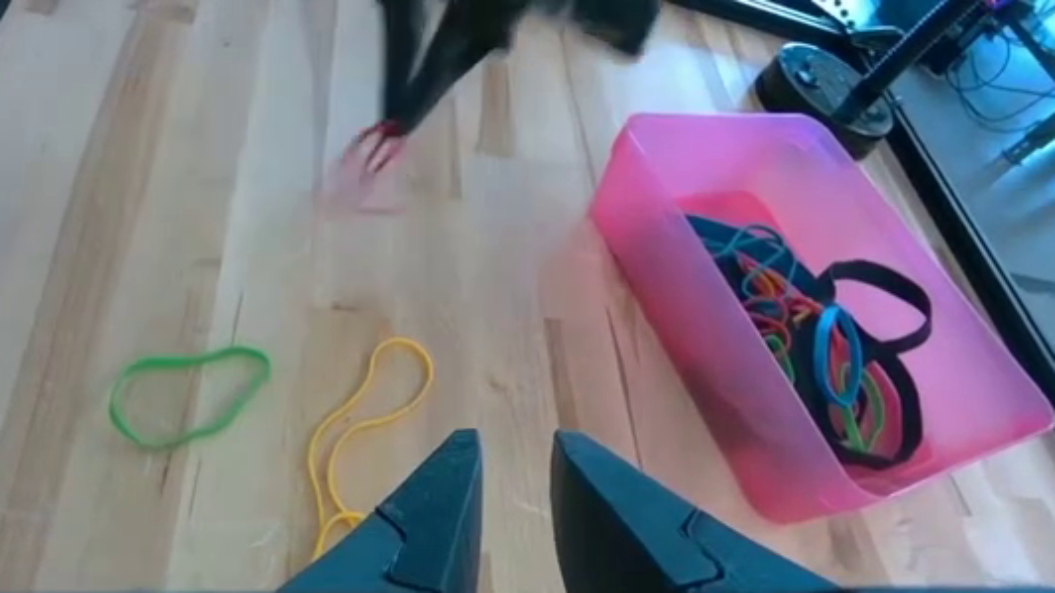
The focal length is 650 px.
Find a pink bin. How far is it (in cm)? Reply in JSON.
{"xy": [740, 169], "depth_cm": 48.2}
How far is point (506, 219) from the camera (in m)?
0.409
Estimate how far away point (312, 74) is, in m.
0.425
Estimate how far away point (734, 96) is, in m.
0.585
